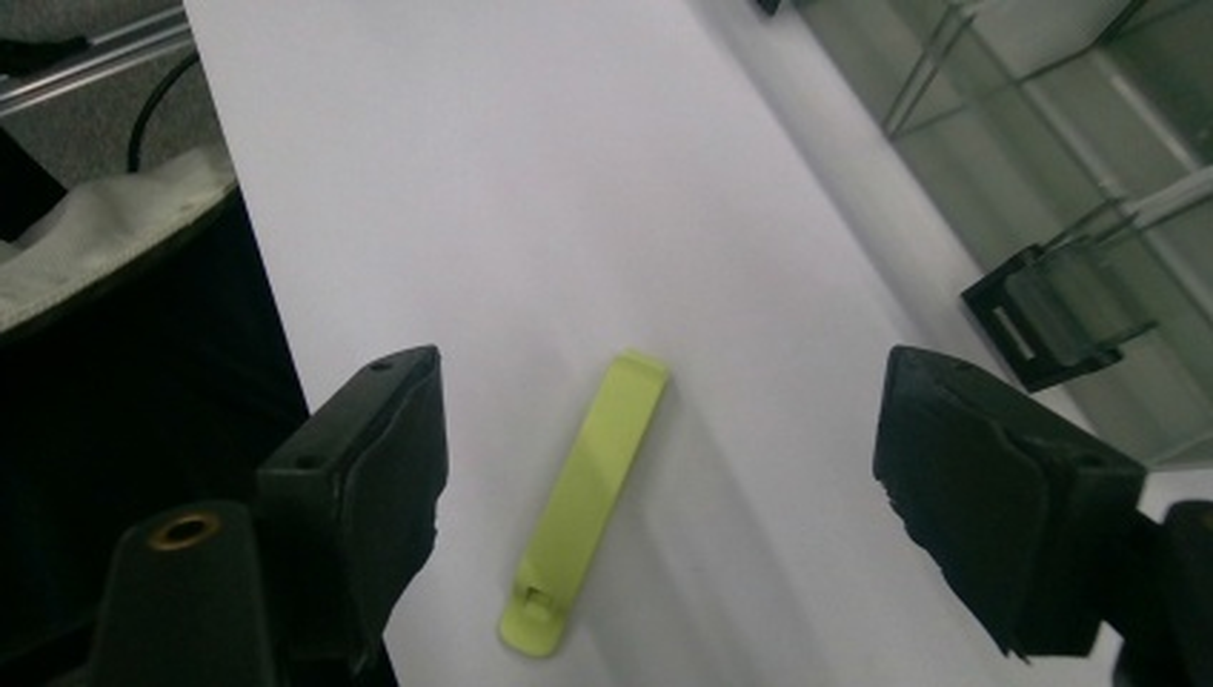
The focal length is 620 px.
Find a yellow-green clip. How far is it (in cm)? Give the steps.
Pixel: (587, 502)
Opposite edges: (519, 652), (640, 355)
Size in the image = √((640 − 519)² + (652 − 355)²) = 321 px
True size ≈ 6.7 cm
Distance from the camera = focal length × true size / size in the image = 620 × 6.7 / 321 = 12.9 cm
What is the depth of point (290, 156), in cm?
17.0
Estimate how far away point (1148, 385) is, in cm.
11.4
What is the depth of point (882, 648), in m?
0.13
